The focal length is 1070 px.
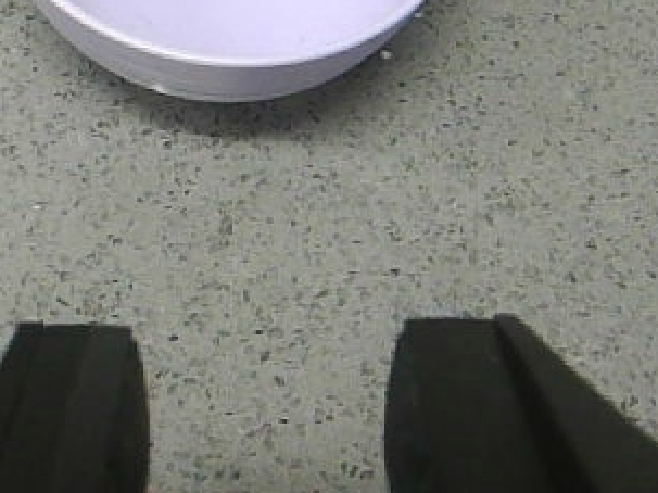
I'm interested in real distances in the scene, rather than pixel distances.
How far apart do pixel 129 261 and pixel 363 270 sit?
0.065 meters

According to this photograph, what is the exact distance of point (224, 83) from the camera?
0.879 feet

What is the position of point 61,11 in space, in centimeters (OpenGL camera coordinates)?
(-6.5, 5.7, -25.6)

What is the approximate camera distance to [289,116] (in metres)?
0.319

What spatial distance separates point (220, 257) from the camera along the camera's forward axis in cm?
29.7

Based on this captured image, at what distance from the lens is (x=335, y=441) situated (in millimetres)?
282

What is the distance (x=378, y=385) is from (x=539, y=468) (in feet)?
0.663

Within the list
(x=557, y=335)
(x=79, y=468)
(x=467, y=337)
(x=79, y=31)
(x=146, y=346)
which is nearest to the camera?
(x=79, y=468)

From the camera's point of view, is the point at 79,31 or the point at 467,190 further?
the point at 467,190

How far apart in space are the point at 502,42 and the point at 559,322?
9.4 cm

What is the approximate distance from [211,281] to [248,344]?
0.020 m

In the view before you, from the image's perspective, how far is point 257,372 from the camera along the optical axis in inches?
11.27

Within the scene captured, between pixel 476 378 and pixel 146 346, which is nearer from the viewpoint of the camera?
pixel 476 378

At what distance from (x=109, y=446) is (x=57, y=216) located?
0.213 meters

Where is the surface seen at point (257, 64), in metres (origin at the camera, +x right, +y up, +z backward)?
(-0.017, 0.044, -0.257)

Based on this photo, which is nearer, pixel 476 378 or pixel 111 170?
pixel 476 378

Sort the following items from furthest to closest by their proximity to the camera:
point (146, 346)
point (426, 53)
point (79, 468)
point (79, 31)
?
point (426, 53) → point (146, 346) → point (79, 31) → point (79, 468)

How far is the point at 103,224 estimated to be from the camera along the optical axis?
29.5 centimetres

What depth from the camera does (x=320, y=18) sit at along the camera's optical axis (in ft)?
1.046

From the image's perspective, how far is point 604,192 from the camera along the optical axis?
12.88 inches

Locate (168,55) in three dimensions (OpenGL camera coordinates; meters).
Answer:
(-0.039, 0.046, -0.253)

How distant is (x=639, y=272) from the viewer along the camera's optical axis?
12.51 inches

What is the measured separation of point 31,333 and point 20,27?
0.767 feet
